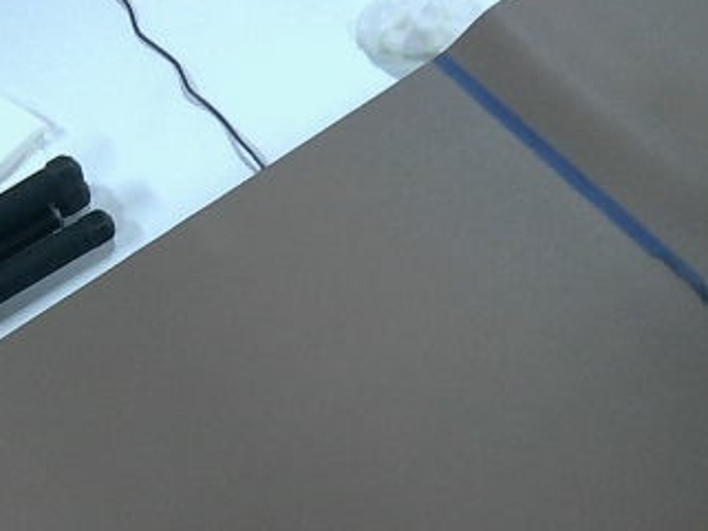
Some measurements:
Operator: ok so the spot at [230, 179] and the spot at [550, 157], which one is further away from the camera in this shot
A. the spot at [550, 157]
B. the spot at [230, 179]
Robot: B.
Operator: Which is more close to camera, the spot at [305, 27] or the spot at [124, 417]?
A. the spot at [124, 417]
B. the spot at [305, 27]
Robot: A.
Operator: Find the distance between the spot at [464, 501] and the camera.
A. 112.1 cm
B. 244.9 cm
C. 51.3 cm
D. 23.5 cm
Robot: C.
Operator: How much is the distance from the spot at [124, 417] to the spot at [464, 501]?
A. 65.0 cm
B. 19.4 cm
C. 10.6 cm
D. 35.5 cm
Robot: B.
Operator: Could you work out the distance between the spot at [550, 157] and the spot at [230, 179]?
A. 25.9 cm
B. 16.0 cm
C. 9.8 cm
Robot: A.
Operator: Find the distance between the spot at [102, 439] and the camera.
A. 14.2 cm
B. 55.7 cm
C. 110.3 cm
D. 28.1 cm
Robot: B.
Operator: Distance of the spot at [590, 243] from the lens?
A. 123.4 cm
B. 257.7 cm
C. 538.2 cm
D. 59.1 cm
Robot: D.
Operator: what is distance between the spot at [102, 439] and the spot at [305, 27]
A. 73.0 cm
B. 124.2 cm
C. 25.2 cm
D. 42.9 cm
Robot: D.
